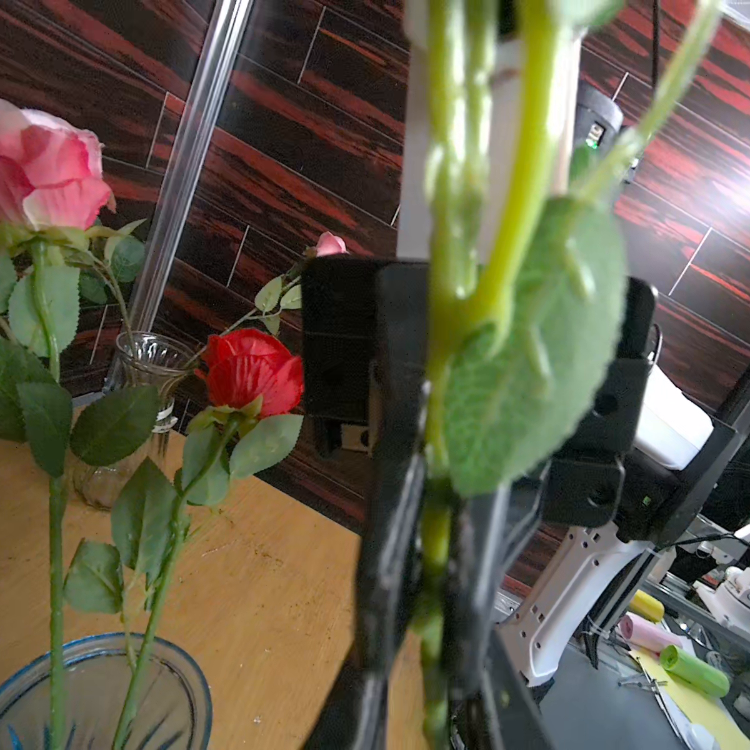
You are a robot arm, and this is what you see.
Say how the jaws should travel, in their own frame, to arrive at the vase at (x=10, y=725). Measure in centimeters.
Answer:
It's 19.1cm to the left, 13.5cm down and 4.4cm forward.
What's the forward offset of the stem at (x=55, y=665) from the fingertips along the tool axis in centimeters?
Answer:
The stem at (x=55, y=665) is 6.6cm ahead.
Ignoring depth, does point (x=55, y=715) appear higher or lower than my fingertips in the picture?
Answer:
Point (x=55, y=715) is lower in the picture.
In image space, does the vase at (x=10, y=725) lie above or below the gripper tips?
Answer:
The vase at (x=10, y=725) appears below the gripper tips in the camera image.
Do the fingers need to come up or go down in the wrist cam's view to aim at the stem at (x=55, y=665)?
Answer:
Down, in the camera frame.
